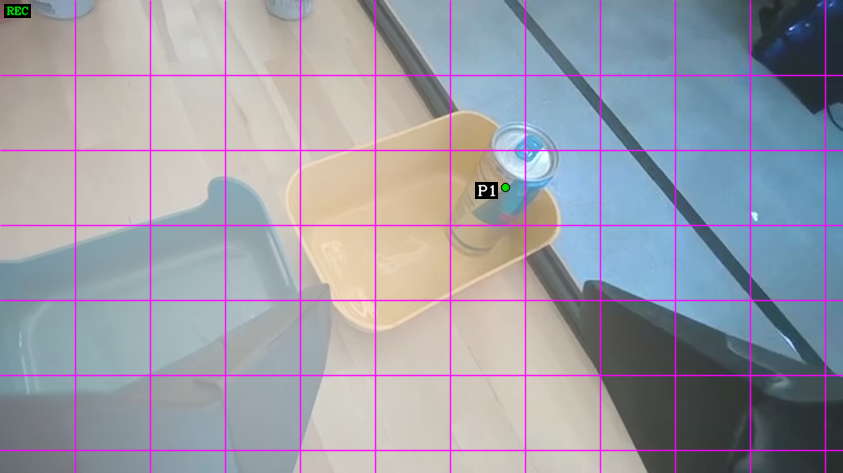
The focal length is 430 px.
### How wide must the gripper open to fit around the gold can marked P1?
about 0.048 metres

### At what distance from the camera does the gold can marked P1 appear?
about 0.315 metres

